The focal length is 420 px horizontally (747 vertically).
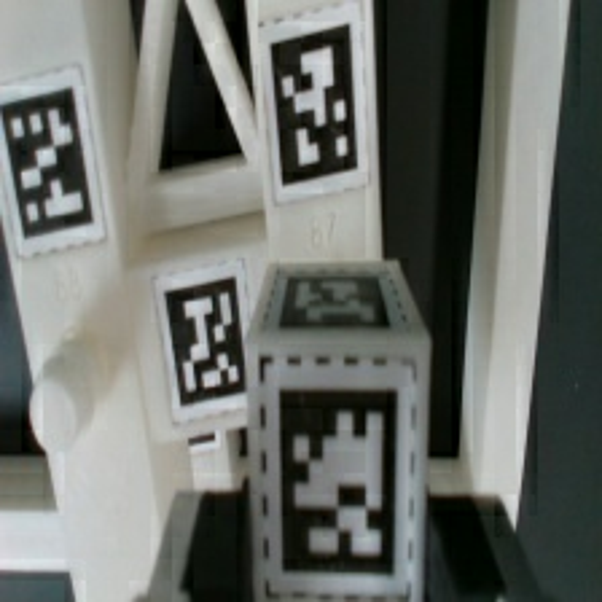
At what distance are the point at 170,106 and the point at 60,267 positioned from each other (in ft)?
0.307

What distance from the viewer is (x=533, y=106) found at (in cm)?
17.3

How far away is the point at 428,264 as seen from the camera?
0.216 metres

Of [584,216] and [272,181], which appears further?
[584,216]

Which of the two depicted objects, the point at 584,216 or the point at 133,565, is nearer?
the point at 133,565

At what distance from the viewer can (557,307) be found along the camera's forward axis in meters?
0.219

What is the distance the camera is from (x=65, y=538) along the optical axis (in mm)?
142

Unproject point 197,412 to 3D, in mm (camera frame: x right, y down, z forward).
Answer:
(-34, 21, 134)

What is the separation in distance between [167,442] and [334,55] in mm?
90

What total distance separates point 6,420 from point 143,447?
0.503 feet

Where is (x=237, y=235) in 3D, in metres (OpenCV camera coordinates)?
(-0.020, -0.010, 0.127)

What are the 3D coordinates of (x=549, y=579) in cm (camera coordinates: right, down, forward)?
(14.3, 9.3, 24.9)

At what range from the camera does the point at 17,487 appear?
0.224 m

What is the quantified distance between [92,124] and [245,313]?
2.02 inches

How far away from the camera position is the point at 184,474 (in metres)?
0.143

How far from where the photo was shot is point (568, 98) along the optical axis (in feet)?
0.656

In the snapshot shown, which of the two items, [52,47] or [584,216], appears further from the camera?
[584,216]

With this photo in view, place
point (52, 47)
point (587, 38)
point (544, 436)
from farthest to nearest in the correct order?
1. point (544, 436)
2. point (587, 38)
3. point (52, 47)

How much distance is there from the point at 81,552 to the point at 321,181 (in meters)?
0.107

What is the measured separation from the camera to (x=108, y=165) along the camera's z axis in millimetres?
121

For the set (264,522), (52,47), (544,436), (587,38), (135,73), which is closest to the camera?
(264,522)

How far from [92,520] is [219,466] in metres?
0.074

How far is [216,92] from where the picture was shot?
0.203 meters
